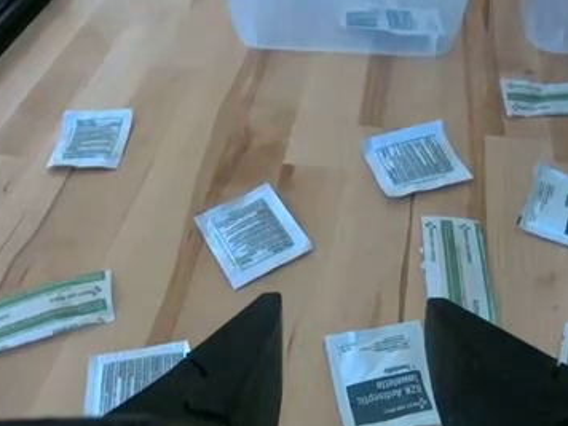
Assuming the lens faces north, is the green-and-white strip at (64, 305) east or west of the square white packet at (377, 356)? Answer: west
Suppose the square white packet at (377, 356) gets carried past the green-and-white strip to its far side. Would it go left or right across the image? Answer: left
